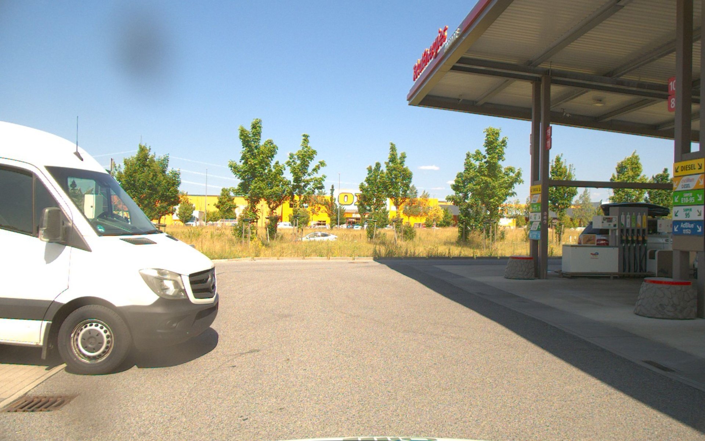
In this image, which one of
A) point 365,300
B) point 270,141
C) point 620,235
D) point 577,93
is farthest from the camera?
point 270,141

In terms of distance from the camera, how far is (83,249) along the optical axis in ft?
20.0

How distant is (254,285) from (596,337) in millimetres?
8627

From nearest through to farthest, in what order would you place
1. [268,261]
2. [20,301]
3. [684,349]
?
[20,301] → [684,349] → [268,261]

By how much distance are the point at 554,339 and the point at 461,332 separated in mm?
1274

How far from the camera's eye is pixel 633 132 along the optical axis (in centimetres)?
2303

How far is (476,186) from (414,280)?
17.0m

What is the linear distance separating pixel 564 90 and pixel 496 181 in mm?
12117

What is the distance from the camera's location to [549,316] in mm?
10063

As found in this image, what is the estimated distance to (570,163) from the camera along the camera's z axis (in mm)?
38288

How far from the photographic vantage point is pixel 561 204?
1513 inches

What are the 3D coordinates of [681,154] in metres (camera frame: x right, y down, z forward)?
(5.84, -1.07, 10.71)

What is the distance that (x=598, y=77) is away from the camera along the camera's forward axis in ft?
56.4

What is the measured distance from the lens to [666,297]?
32.7ft

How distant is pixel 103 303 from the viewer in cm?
626

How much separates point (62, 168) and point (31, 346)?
1.82 meters

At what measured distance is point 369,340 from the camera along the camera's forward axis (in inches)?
311

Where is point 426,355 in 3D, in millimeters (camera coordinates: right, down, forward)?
(811, 1577, 7089)

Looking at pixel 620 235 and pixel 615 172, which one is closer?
pixel 620 235

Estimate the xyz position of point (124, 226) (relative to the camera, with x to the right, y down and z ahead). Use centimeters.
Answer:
(-247, 10, 627)

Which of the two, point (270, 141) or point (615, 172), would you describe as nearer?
point (270, 141)

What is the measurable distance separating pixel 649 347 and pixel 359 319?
418 cm

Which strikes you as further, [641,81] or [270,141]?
[270,141]
